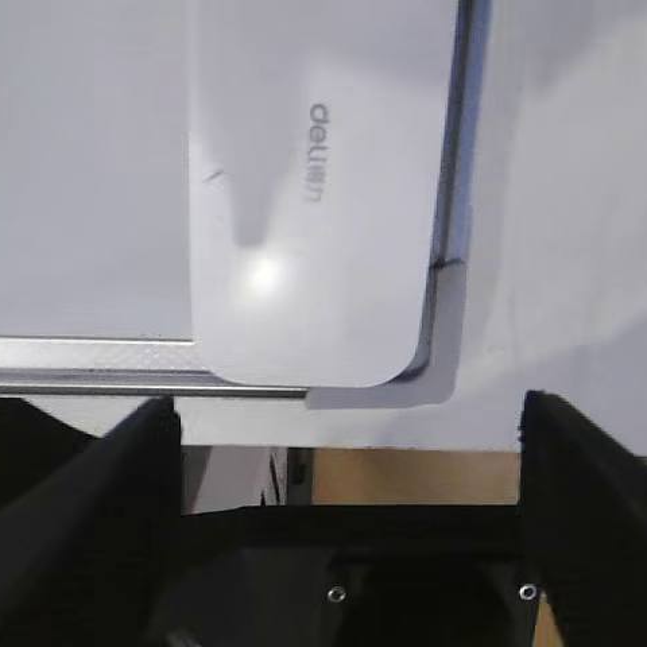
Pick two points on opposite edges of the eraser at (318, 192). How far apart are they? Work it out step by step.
True size ~ 6.0 cm
Endpoints: (191, 190), (437, 194)
Size in pixels = sqrt((437 - 191)**2 + (194 - 190)**2) = 246 px
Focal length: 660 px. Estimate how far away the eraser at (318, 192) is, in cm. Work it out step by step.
Distance from the camera = focal length * true size / size in pixels = 660 * 6.0 / 246 = 16.1 cm
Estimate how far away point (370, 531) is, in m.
0.258
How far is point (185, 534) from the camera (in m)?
0.258
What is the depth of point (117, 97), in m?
0.187
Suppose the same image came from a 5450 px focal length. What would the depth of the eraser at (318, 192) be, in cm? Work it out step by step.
Distance from the camera = focal length * true size / size in pixels = 5450 * 6.0 / 246 = 132.9 cm
